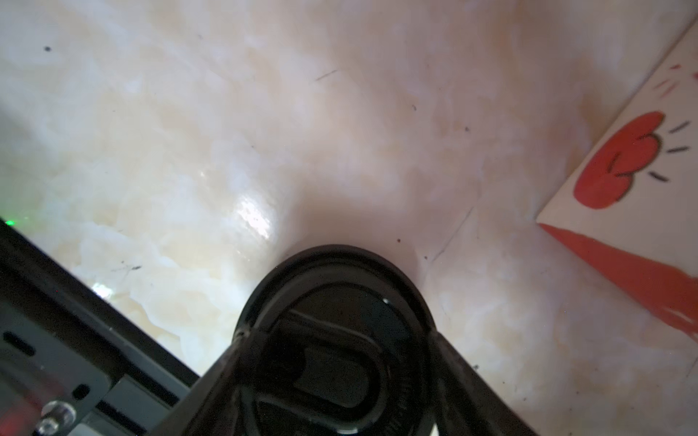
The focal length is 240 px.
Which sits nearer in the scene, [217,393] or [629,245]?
[217,393]

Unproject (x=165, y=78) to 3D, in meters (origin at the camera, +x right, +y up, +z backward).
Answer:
(-0.074, 0.051, -0.104)

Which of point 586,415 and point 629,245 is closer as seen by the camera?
point 629,245

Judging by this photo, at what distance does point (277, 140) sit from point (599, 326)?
0.206 m

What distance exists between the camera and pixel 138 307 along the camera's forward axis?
12.7 cm

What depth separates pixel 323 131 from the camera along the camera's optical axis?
112mm

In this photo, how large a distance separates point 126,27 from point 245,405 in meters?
0.141

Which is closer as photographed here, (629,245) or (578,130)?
(629,245)

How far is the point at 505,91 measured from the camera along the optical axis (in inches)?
4.40

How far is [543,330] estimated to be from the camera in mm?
142

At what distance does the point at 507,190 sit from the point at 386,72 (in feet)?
0.265

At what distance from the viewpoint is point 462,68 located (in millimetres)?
109

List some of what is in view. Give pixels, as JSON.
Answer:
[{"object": "lid", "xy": [340, 302]}]

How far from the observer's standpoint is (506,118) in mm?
114

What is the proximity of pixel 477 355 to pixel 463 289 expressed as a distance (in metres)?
0.044

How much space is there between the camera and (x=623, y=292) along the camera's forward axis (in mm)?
139

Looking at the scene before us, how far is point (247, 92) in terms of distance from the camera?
10.7cm

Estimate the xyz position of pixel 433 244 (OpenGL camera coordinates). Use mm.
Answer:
(49, -18, -127)
